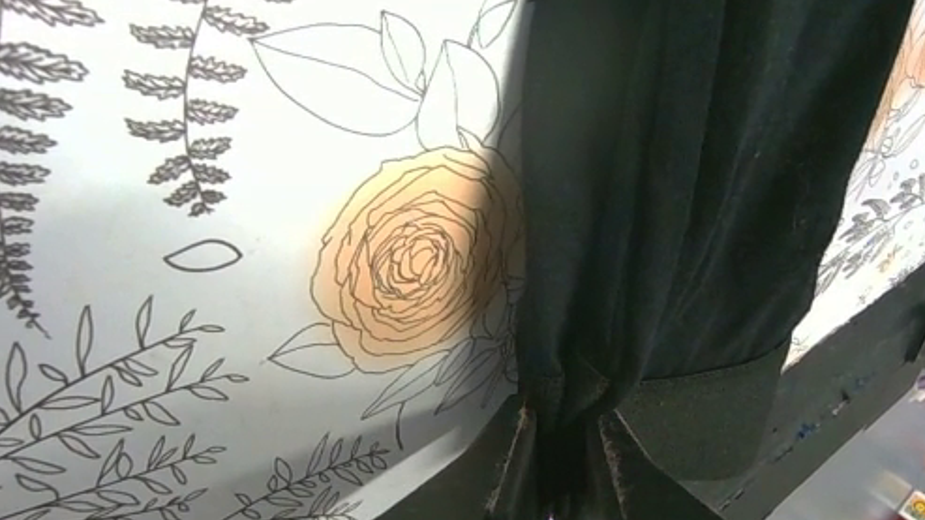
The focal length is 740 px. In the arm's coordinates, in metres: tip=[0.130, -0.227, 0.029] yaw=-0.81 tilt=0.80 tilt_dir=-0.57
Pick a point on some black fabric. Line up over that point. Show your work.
Black fabric: at (721, 17)
Spot straight below the gripper: (512, 379)
Offset right in the picture ≈ 0.029 m
Offset up in the picture ≈ 0.074 m
Picture right, in the arm's axes = (cos(yaw), sin(yaw)) = (cos(-0.81), sin(-0.81)) = (0.689, -0.724)
Picture up, in the arm's axes = (-sin(yaw), cos(yaw)) = (0.724, 0.689)
Move = offset right × picture right + offset up × picture up = 0.029 × (0.689, -0.724) + 0.074 × (0.724, 0.689) = (0.074, 0.030) m
New position = tip + move = (0.130, -0.227) + (0.074, 0.030) = (0.204, -0.197) m
Distance to move = √(0.074² + 0.030²) = 0.080 m
Already lined up (within 0.02 m)? 0.080 ≥ 0.02, so no
